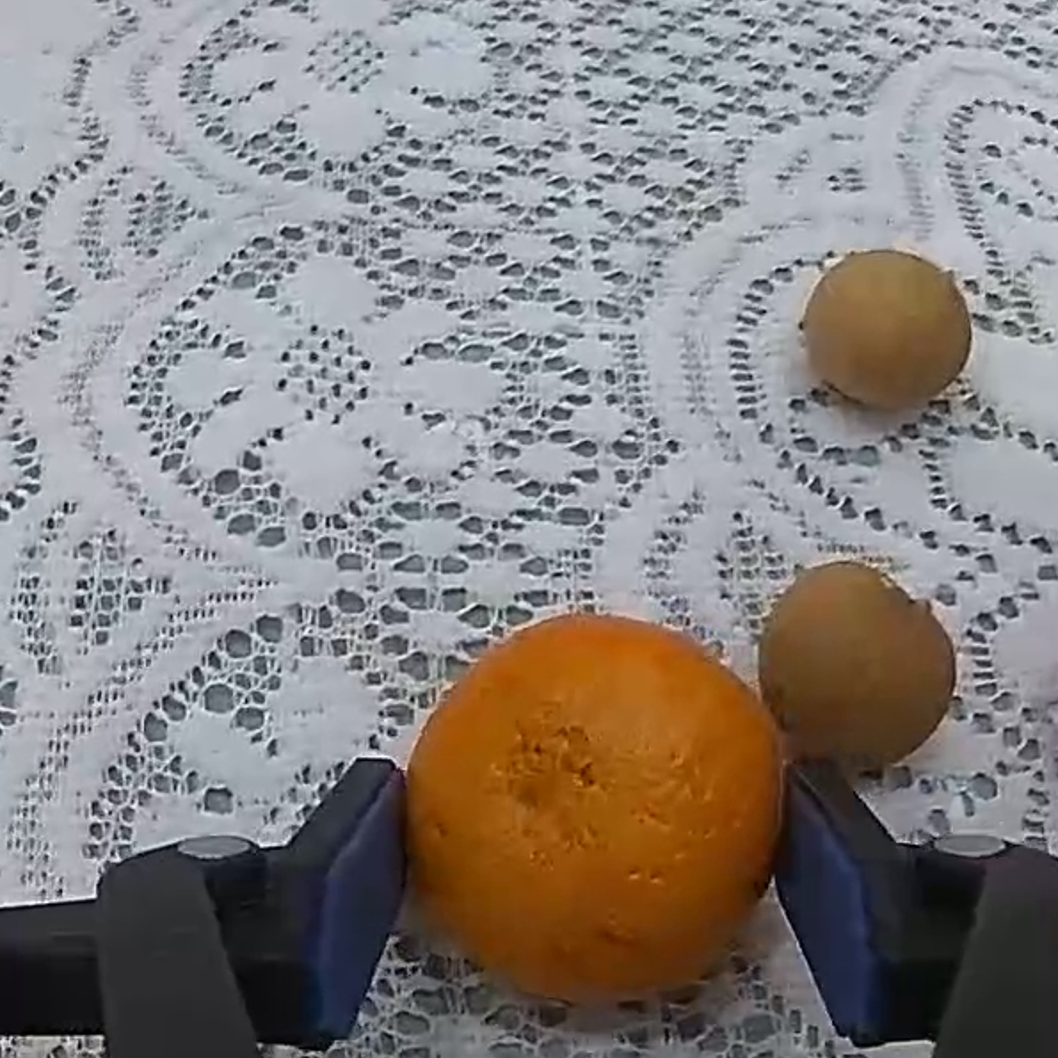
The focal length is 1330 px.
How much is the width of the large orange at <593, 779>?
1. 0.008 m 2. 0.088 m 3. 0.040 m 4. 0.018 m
3. 0.040 m
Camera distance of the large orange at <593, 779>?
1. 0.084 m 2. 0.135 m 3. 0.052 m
2. 0.135 m
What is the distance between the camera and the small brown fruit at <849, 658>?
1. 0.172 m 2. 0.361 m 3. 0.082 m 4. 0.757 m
1. 0.172 m
